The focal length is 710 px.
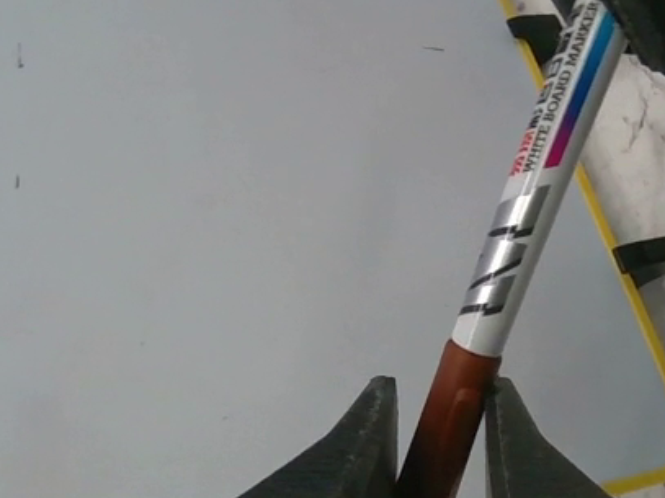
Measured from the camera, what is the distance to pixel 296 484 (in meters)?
0.09

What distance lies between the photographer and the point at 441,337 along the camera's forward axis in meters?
0.29

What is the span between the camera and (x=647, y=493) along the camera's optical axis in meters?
0.31

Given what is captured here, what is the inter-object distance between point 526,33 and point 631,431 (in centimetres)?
23.3

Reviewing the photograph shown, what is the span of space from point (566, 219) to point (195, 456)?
0.642 ft

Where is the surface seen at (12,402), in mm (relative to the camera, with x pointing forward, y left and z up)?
(262, 106, -53)

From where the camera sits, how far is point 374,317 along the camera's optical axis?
0.29 metres

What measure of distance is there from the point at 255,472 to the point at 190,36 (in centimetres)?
21.5

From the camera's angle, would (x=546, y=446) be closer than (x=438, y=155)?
Yes

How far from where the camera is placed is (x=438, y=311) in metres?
0.29

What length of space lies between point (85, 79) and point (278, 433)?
0.18 metres

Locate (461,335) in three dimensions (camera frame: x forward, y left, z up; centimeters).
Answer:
(12.4, -2.3, -1.5)

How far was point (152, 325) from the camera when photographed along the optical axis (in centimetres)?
28.1

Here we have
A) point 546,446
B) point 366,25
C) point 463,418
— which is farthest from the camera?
point 366,25

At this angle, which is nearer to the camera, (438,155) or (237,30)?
(438,155)

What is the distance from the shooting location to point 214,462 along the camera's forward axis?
254mm

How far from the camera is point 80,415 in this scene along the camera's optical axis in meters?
0.26

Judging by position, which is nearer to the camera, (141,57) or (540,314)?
(540,314)

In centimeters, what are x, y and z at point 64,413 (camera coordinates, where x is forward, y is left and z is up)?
(26.0, 9.0, -5.7)

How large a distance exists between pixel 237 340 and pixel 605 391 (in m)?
0.15

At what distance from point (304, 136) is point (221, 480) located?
0.528 feet

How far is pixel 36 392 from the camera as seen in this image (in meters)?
0.26

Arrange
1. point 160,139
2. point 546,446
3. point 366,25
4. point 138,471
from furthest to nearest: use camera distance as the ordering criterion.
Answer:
point 366,25 → point 160,139 → point 138,471 → point 546,446
